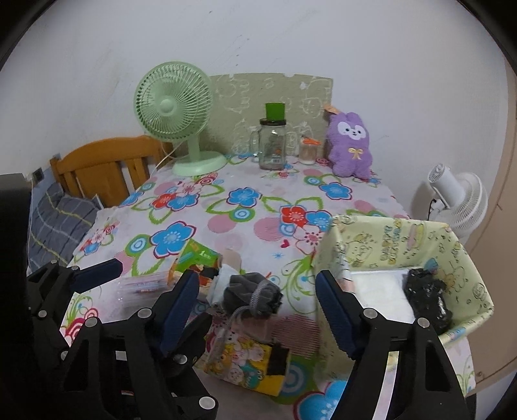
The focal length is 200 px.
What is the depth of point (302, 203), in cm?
40.1
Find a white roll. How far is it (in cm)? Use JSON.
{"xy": [218, 279], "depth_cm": 22.9}
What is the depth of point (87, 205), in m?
0.709
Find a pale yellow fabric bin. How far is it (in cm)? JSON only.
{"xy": [397, 238], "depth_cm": 20.2}
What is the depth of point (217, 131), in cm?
62.0
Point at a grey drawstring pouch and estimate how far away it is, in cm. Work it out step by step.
Position in the image: (249, 292)
Edge pixels: (223, 291), (282, 298)
Size in pixels = sqrt((282 - 223)^2 + (298 - 291)^2) = 59 px
True size ≈ 6.0 cm
Distance = focal length * true size / size in pixels = 200 * 6.0 / 59 = 20.3 cm
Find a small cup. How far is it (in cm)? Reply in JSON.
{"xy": [307, 152], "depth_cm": 55.2}
